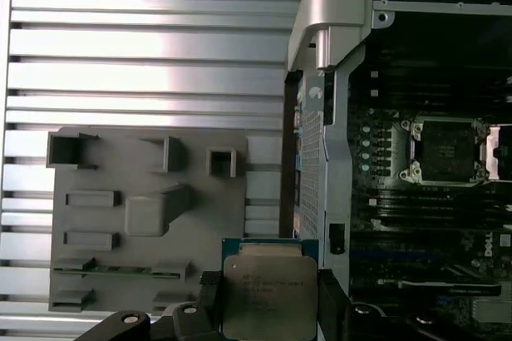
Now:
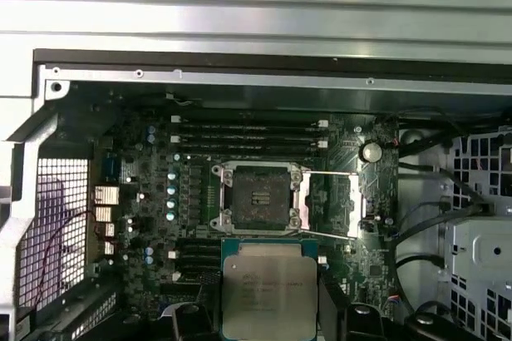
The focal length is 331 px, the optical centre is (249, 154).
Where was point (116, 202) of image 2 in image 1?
hidden
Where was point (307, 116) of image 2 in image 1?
[490, 74]
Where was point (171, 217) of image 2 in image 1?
[367, 168]
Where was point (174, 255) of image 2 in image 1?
[374, 203]
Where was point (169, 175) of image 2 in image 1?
[365, 129]
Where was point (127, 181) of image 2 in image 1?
hidden
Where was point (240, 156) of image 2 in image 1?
[427, 112]
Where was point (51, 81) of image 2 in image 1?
[378, 11]
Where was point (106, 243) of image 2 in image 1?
hidden
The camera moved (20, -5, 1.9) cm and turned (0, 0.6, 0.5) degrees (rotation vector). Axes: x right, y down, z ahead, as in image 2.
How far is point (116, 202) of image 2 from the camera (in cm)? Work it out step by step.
Same point in image 1: hidden, so can't triangulate
Estimated depth ≈ 31.3 cm
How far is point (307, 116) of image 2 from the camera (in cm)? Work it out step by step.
Same point in image 1: (490, 74)
Lens distortion: small
Without the rotation = (490, 74) rotated by (0, -0.6, -0.5) degrees = (484, 73)
Shift in x = 484 - 307 = 177 px
Pixels from centre = 484 - 249 = 235 px
Depth = (focal length · move right - pixels from centre · move ahead) / shift = (331 · 20 - 235 · 1.9) / 177 = (6620 - 446.5) / 177 = 6173.5 / 177 = 34.9 cm
